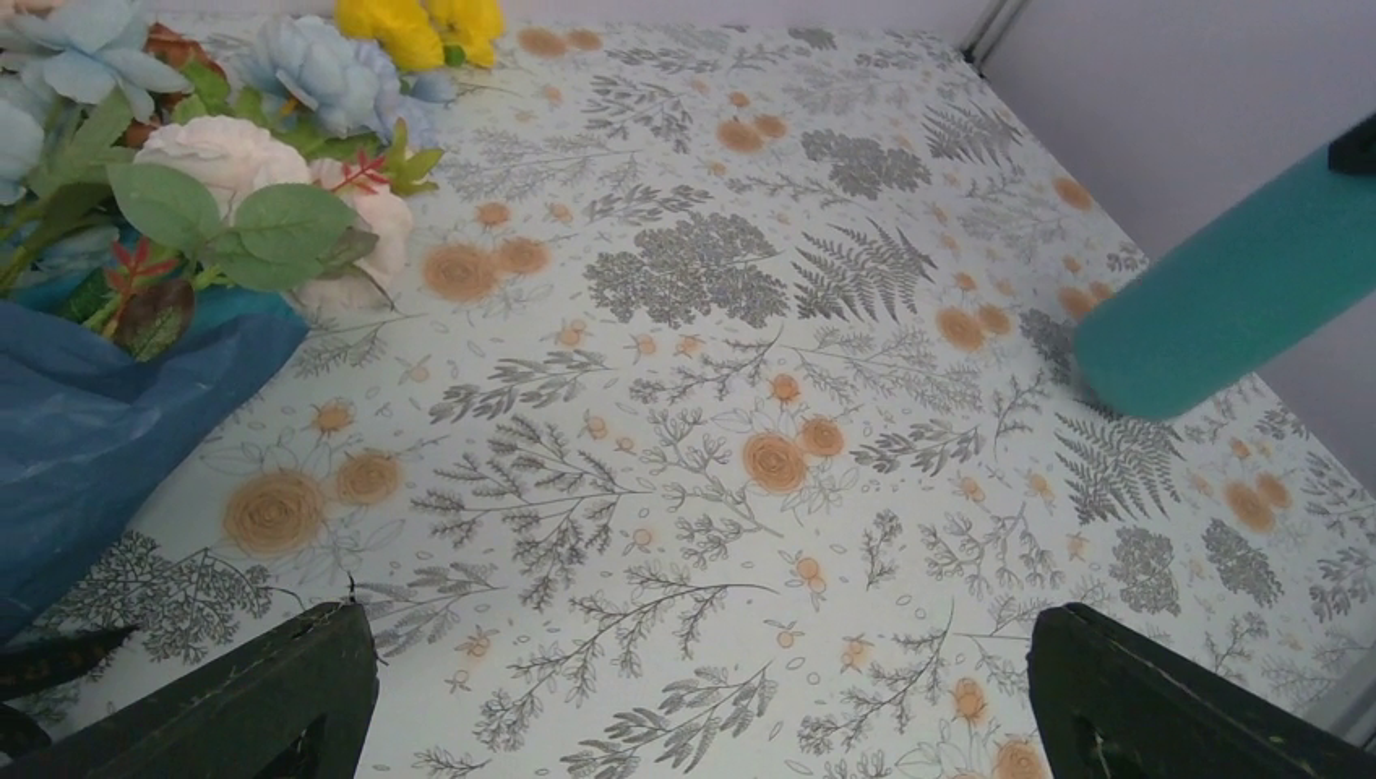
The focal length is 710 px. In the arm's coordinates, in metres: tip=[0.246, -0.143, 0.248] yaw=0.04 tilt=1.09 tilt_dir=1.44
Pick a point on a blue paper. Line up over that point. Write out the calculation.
Blue paper: at (107, 417)
Where the gripper would land: below the picture
Offset right in the picture ≈ -0.170 m
Offset up in the picture ≈ 0.108 m
Picture right, in the arm's axes = (cos(yaw), sin(yaw)) = (cos(0.04), sin(0.04)) = (0.999, 0.040)
Picture up, in the arm's axes = (-sin(yaw), cos(yaw)) = (-0.040, 0.999)
Move = offset right * picture right + offset up * picture up = -0.170 * (0.999, 0.040) + 0.108 * (-0.040, 0.999) = (-0.174, 0.101) m
Target = tip + move = (0.246, -0.143) + (-0.174, 0.101) = (0.072, -0.042) m
Length of the move = sqrt((-0.174)^2 + 0.101^2) = 0.201 m
Already lined up (within 0.02 m)? 0.201 >= 0.02, so no
